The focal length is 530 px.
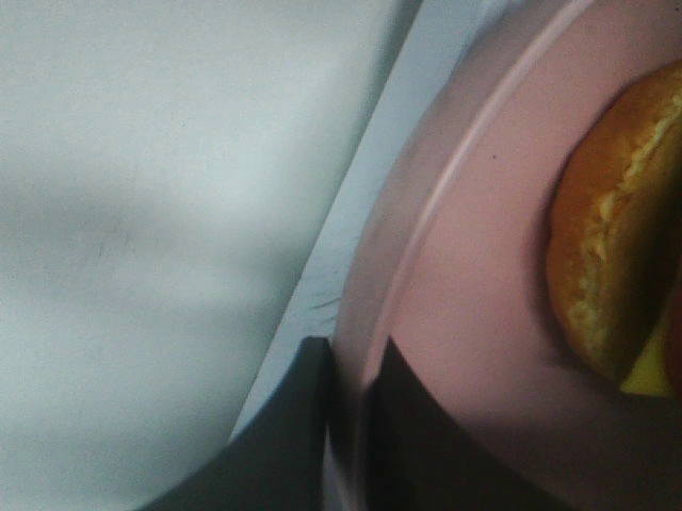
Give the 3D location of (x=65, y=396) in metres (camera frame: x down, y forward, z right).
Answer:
(0.048, 0.160, -0.082)

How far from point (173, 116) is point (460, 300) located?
0.313 ft

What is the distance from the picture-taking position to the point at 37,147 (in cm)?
13.9

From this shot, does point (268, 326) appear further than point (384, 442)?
Yes

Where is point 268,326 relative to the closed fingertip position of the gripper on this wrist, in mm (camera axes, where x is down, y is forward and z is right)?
(0, 67, -26)

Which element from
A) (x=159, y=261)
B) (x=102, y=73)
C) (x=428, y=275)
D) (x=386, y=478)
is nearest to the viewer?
(x=386, y=478)

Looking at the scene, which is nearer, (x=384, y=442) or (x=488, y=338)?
(x=384, y=442)

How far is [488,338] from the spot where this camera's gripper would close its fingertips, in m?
0.040

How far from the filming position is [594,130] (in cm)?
12.8

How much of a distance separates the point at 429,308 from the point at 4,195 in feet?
0.366

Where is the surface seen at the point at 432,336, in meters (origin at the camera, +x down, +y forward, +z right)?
(0.024, 0.127, 0.022)

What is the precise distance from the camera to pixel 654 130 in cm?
12.1

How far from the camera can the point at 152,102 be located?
0.150 meters

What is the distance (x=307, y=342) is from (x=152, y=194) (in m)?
0.075

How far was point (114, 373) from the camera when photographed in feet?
0.543

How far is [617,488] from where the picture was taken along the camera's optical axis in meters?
0.162

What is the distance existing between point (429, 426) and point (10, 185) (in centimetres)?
12.2

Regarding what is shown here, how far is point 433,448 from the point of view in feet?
0.246

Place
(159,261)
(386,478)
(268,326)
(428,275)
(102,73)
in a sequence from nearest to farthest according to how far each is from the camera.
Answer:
1. (386,478)
2. (428,275)
3. (102,73)
4. (159,261)
5. (268,326)

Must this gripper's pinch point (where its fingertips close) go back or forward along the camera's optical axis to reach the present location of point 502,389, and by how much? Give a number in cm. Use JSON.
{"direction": "forward", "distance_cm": 2.1}

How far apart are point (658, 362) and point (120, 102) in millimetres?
156

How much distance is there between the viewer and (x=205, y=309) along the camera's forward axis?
17.5cm

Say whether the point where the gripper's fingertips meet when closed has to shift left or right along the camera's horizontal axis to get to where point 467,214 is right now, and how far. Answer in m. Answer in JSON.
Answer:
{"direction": "right", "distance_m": 0.028}

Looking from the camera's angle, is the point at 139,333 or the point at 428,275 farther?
the point at 139,333

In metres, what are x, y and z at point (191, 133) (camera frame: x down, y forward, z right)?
(-0.030, 0.158, -0.044)

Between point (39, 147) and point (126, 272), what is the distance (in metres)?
0.042

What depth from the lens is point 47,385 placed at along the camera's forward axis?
157 mm
